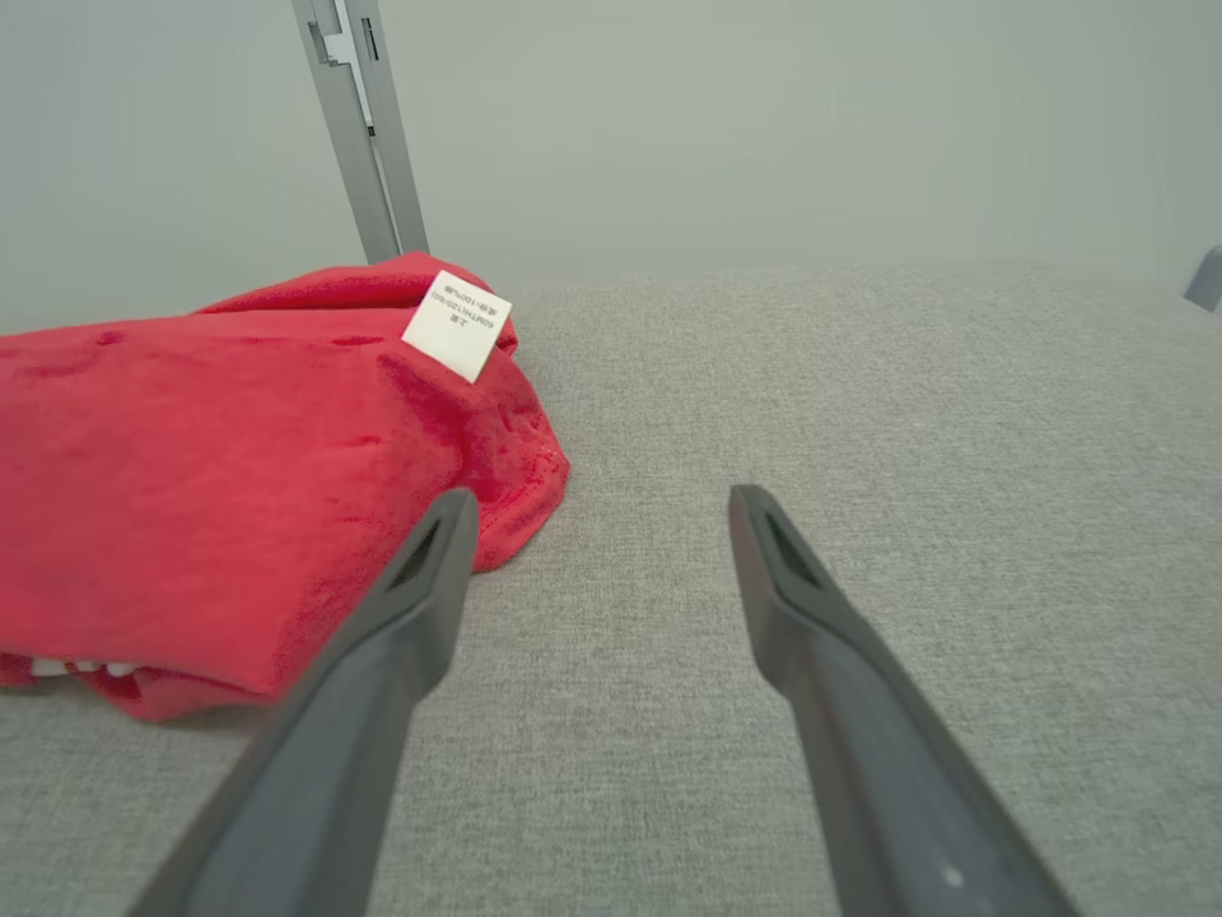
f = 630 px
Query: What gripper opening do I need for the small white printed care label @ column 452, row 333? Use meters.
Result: 0.027 meters
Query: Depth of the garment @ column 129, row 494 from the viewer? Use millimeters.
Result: 164 millimeters
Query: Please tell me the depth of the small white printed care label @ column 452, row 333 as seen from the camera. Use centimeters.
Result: 20.3 centimeters
